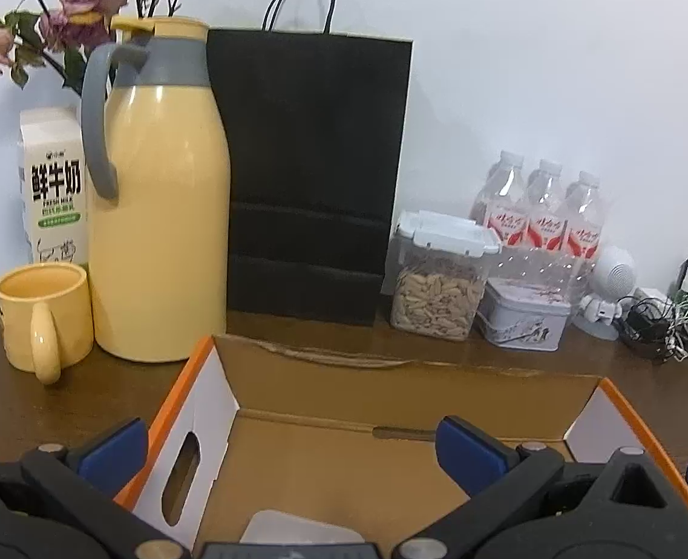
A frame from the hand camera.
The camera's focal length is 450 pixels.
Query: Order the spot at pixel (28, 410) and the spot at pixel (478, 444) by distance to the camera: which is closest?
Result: the spot at pixel (478, 444)
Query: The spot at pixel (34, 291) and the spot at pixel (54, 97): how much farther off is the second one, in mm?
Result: 157 millimetres
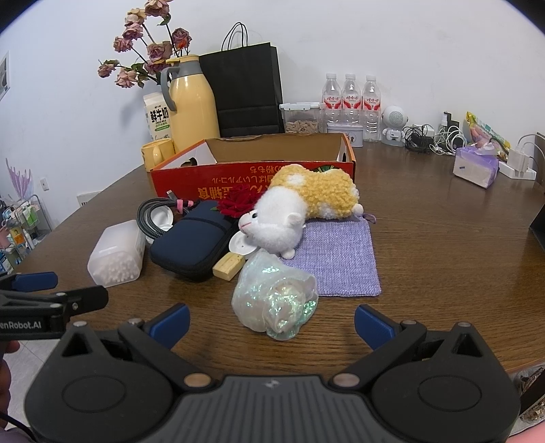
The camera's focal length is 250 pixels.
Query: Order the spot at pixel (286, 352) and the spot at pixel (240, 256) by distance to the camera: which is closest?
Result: the spot at pixel (286, 352)
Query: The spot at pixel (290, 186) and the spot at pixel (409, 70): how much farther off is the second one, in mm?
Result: 324 millimetres
